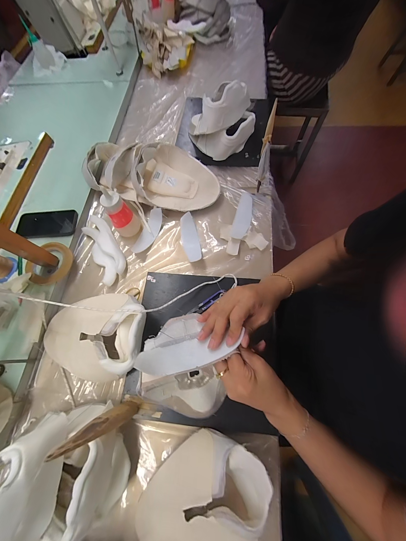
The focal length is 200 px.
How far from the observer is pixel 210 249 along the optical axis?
0.542 metres

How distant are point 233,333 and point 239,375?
5.2cm

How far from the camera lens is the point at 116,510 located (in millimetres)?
365

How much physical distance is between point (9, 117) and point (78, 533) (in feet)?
4.258

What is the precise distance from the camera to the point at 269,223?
1.844ft

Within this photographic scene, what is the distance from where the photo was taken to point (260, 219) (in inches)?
22.39

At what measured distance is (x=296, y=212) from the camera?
137.5 cm

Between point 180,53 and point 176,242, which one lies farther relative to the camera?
point 180,53

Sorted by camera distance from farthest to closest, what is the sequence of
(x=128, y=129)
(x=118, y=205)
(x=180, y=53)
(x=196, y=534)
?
1. (x=180, y=53)
2. (x=128, y=129)
3. (x=118, y=205)
4. (x=196, y=534)

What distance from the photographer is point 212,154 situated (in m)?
0.613

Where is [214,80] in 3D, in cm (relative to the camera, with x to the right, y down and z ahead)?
(4.7, -77.2, 82.9)

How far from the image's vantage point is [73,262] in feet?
1.793

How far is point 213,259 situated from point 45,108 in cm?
100.6

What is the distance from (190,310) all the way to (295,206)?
4.140ft

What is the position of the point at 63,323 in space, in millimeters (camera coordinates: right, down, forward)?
(-327, 123, 478)

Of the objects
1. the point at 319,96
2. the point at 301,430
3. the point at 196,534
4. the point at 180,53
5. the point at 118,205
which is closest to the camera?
the point at 301,430

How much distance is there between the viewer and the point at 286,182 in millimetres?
1457

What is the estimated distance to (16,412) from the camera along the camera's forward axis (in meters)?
0.405

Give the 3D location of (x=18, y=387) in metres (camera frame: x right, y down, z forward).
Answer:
(-0.392, 0.248, 0.433)

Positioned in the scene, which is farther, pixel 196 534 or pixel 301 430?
pixel 196 534

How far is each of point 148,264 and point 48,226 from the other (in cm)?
30.3
